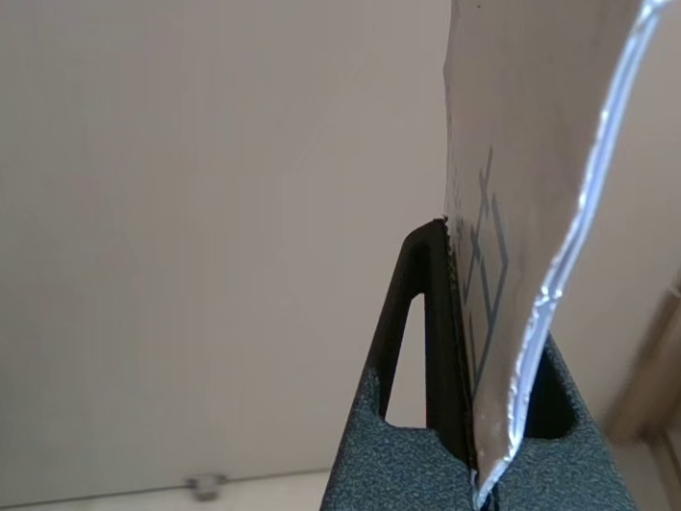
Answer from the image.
how far away is pixel (616, 432) from pixel (142, 104)
Give it in millimeters. Tell me briefly.
Answer: Approximately 783mm.
how far away is pixel (195, 451) from pixel (8, 483)
Give it in millimeters. Tell me briefly.
Answer: Approximately 232mm.
how far away is pixel (153, 242) from pixel (203, 99)
Give it in millimeters. Tell me briefly.
Answer: Approximately 154mm.
